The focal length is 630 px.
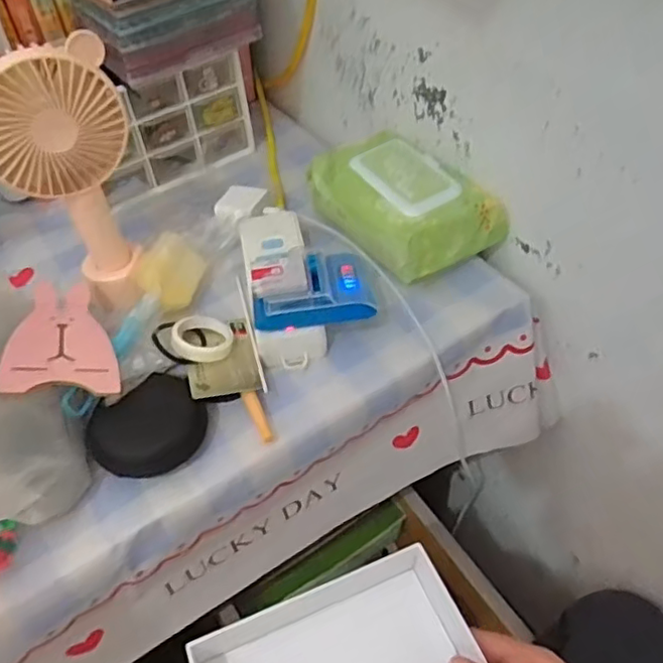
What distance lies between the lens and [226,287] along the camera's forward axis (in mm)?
560

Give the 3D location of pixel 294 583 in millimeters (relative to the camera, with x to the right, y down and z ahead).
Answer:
(-42, 291, 727)

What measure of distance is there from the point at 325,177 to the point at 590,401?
0.30 meters

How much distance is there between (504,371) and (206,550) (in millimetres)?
286

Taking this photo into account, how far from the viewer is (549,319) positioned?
546 millimetres

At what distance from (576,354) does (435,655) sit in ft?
0.94

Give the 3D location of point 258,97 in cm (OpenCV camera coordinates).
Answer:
(-8.8, -28.2, 75.8)

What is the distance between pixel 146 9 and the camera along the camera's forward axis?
54.6 centimetres

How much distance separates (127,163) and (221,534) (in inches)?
14.65

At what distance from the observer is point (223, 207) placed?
59.3cm

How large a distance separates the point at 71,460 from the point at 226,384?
4.46 inches

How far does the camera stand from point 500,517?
0.80 metres

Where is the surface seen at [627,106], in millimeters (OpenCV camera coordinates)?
(188, -143, 401)

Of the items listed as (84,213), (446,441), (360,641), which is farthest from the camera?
(446,441)

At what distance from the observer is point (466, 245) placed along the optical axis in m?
0.52

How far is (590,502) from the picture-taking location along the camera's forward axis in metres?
0.62

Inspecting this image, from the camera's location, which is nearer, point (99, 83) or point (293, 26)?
point (99, 83)

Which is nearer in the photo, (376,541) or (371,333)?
(371,333)

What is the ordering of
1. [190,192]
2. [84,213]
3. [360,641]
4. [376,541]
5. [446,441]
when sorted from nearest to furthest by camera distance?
1. [360,641]
2. [84,213]
3. [446,441]
4. [190,192]
5. [376,541]

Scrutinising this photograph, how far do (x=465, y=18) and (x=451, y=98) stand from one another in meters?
0.07

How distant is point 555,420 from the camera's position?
598 millimetres

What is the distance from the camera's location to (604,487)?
1.932 feet

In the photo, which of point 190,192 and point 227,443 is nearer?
point 227,443
